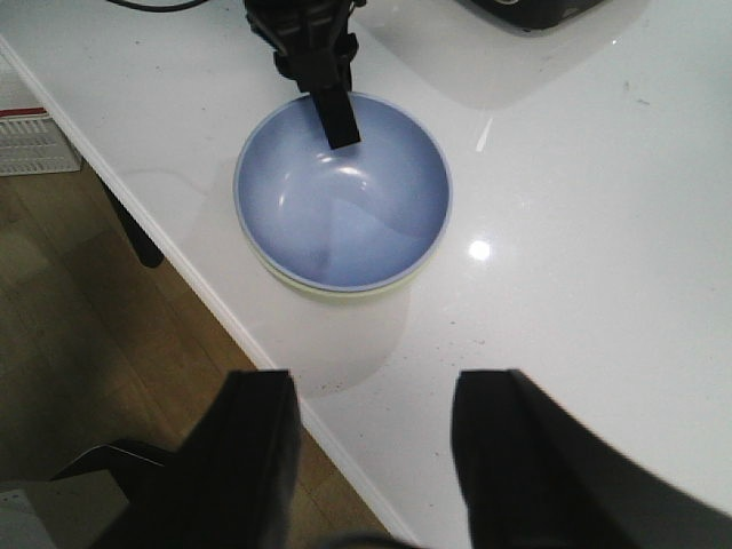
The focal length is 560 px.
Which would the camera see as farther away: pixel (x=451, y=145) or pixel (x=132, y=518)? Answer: Pixel (x=451, y=145).
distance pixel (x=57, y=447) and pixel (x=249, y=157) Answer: About 0.976 m.
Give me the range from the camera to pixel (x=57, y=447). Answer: About 1.074 m.
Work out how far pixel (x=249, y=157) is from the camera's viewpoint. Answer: About 0.351 m.
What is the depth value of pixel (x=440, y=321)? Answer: About 0.386 m.
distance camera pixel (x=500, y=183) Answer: About 0.447 m.
